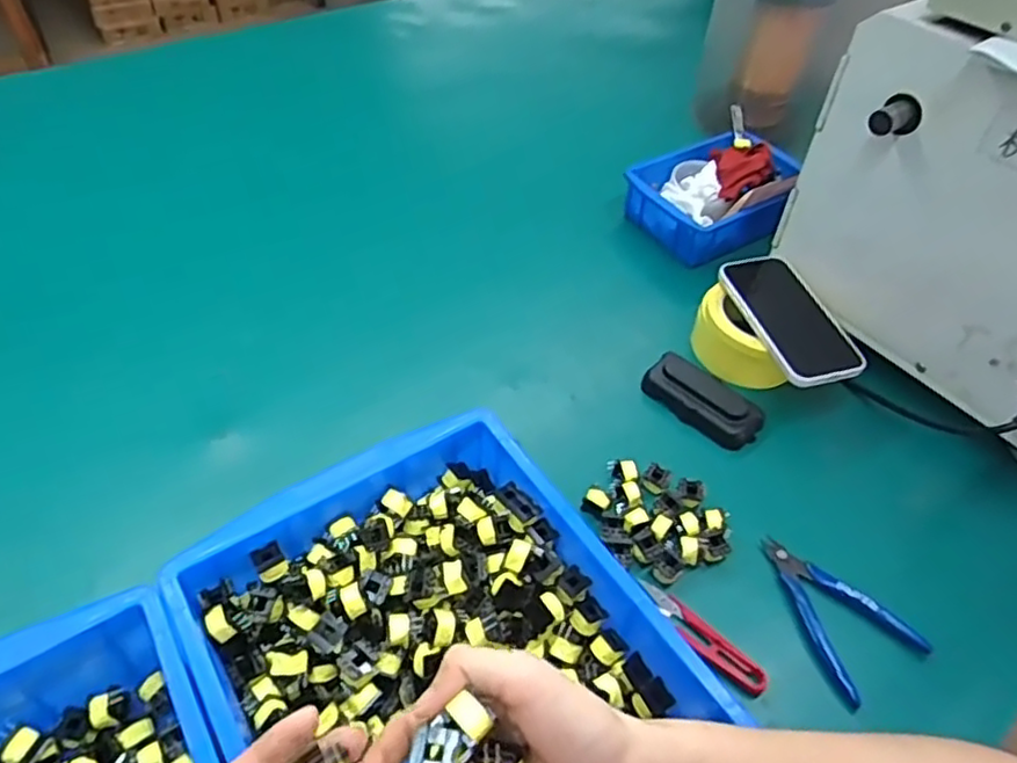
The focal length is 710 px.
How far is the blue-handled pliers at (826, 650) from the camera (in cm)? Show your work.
Opposite edges: (762, 541), (931, 651)
True size across the view ≈ 14.7 cm
Size in the image = sqrt((931 - 762)^2 + (651 - 541)^2) = 202 px
Distance = focal length * true size / size in the image = 710 * 14.7 / 202 = 51.7 cm
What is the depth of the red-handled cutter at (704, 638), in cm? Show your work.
Opposite edges: (640, 582), (767, 687)
True size across the view ≈ 11.5 cm
Size in the image = sqrt((767 - 640)^2 + (687 - 582)^2) = 165 px
Distance = focal length * true size / size in the image = 710 * 11.5 / 165 = 49.5 cm
